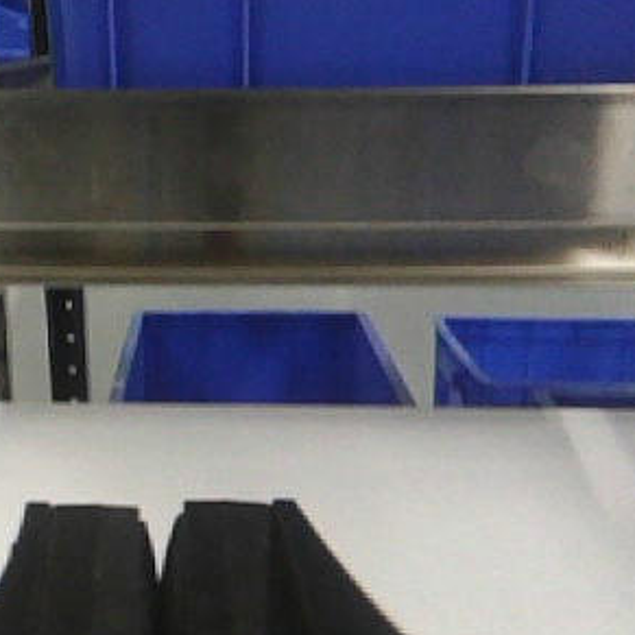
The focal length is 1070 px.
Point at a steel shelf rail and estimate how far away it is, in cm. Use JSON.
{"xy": [380, 177], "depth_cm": 53.7}
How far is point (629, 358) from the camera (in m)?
1.548
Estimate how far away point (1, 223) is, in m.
0.552
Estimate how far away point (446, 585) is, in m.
0.450
